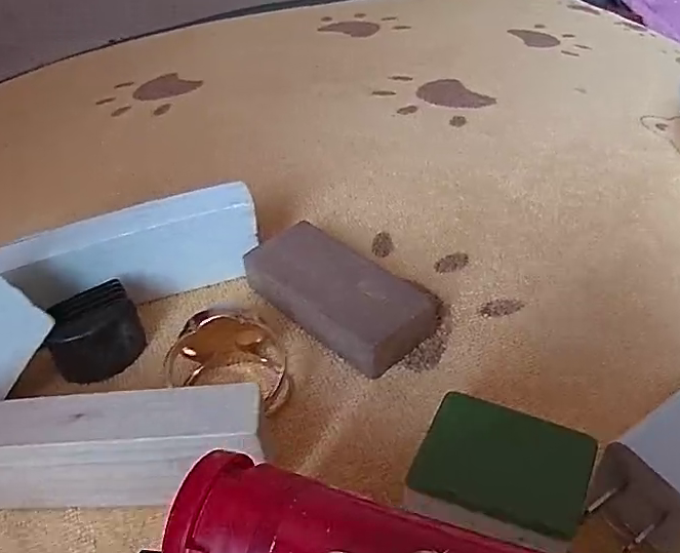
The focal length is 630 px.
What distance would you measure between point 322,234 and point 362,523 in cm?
12.7

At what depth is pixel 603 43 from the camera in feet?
1.40

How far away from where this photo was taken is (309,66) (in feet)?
1.21

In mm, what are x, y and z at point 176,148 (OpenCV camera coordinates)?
(-79, -63, 293)

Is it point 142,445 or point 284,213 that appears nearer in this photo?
point 142,445

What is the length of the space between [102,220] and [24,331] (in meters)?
0.05

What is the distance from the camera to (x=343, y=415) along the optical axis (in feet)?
0.55

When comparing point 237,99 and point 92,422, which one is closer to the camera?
point 92,422

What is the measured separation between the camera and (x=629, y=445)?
12.7 cm

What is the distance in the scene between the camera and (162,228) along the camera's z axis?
19.2 centimetres

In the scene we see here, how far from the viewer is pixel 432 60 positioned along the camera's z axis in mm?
373

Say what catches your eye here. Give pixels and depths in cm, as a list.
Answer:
- brown block [342, 295]: 18.4 cm
- wooden block [90, 449]: 13.1 cm
- paw-print cloth [322, 145]: 28.5 cm
- green block [502, 469]: 13.0 cm
- black cap [96, 331]: 17.2 cm
- white block [138, 244]: 19.2 cm

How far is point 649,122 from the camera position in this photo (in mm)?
313

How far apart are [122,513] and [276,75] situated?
0.28 m

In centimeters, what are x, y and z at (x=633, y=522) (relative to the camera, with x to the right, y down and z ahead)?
(6.8, 5.6, 12.8)

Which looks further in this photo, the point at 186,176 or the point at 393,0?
the point at 393,0

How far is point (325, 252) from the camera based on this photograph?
20.0cm

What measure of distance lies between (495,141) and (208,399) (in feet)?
0.67
